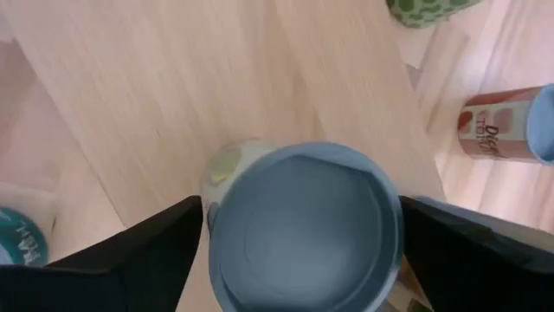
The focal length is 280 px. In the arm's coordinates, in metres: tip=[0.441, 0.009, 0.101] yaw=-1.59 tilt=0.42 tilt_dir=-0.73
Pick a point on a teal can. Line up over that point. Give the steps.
Teal can: at (23, 246)
Going straight down, the gripper lands at: (302, 204)
Offset right in the image ≈ -0.134 m
Offset up in the image ≈ -0.035 m
Image right, in the arm's axes = (cos(yaw), sin(yaw)) = (cos(-1.59), sin(-1.59)) = (-0.019, -1.000)
Image up, in the arm's axes = (-sin(yaw), cos(yaw)) = (1.000, -0.019)
Move = offset right × image right + offset up × image up = -0.134 × (-0.019, -1.000) + (-0.035) × (1.000, -0.019) = (-0.032, 0.135) m
New position = tip + move = (0.441, 0.009) + (-0.032, 0.135) = (0.409, 0.144) m
Distance to move = √((-0.032)² + 0.135²) = 0.139 m
Lined up already (within 0.02 m)? 0.139 ≥ 0.02, so no
